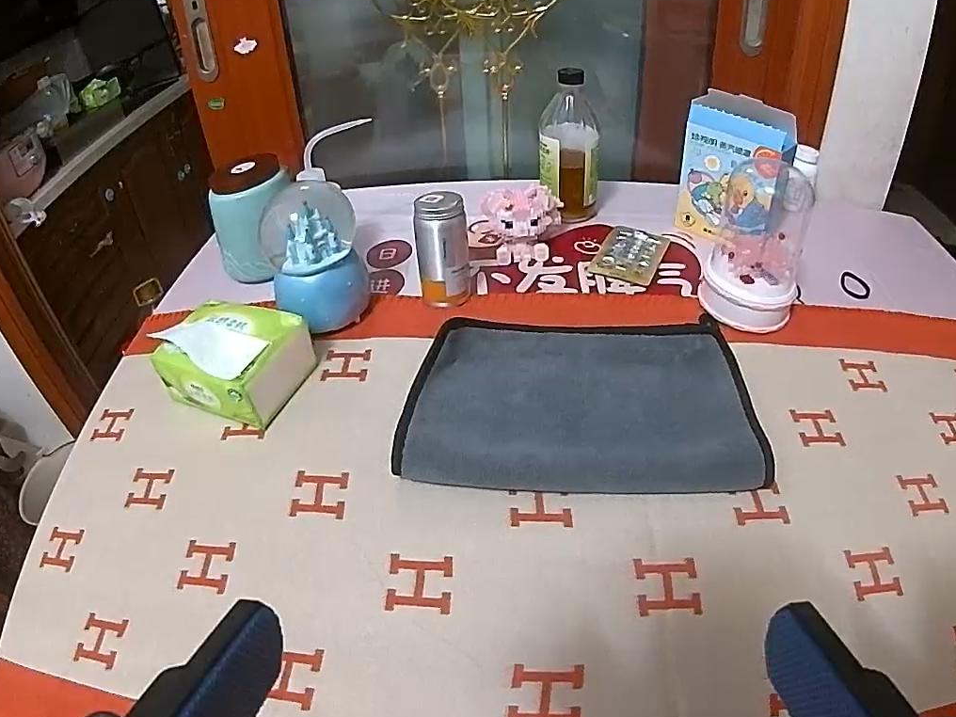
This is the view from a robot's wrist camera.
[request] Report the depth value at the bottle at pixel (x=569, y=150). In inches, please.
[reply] 24.5
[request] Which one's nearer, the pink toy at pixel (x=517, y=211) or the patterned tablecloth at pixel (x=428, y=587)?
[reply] patterned tablecloth
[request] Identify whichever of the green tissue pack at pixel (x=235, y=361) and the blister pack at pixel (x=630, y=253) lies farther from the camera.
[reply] blister pack
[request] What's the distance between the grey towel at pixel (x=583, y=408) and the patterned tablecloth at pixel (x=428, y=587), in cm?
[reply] 19.8
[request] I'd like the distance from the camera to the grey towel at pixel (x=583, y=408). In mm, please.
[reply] 485
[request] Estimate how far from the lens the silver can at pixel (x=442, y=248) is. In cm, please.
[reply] 53.9
